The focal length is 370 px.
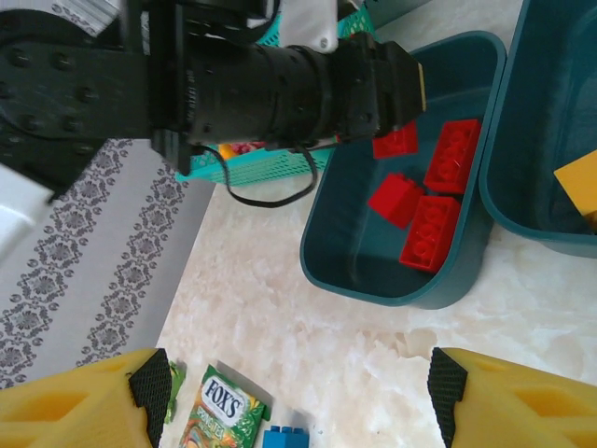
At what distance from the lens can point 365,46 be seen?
0.721 feet

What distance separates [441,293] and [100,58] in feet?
0.810

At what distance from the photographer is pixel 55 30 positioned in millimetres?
142

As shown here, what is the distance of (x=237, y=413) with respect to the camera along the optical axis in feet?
1.324

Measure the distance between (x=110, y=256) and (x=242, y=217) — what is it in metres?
0.273

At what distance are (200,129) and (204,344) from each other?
443 millimetres

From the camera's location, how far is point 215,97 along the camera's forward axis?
17.9 centimetres

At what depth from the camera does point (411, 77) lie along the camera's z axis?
0.257 meters

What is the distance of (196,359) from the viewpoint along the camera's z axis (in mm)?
555

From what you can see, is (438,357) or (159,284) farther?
(159,284)

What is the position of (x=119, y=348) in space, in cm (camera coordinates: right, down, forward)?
(-33.7, 22.7, 68.6)

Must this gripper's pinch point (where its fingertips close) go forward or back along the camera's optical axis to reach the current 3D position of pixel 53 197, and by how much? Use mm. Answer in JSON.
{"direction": "forward", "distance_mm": 71}

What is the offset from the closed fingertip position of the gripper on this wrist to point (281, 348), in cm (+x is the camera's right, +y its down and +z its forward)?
(-2.1, 10.6, 33.5)

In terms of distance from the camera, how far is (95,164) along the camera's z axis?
26.28 inches

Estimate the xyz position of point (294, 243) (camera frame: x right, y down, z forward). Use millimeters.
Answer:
(-6, 20, 489)

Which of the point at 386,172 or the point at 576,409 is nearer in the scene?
the point at 576,409

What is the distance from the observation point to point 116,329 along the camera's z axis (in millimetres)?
684

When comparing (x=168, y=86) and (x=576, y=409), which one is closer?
(x=576, y=409)

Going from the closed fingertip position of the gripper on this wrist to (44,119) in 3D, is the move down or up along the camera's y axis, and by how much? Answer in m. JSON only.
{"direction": "up", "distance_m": 0.078}

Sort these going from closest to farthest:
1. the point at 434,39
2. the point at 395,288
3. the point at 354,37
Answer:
the point at 354,37 < the point at 395,288 < the point at 434,39

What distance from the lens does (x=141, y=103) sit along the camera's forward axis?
0.159 metres

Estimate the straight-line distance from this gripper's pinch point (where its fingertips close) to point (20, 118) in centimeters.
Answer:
14.2

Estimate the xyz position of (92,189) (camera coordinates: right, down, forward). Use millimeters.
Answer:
(-375, -71, 663)

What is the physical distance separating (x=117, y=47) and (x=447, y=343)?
0.960ft

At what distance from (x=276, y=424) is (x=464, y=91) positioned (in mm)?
393

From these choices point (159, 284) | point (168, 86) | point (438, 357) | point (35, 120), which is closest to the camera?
point (438, 357)

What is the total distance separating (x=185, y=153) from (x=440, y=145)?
0.246m
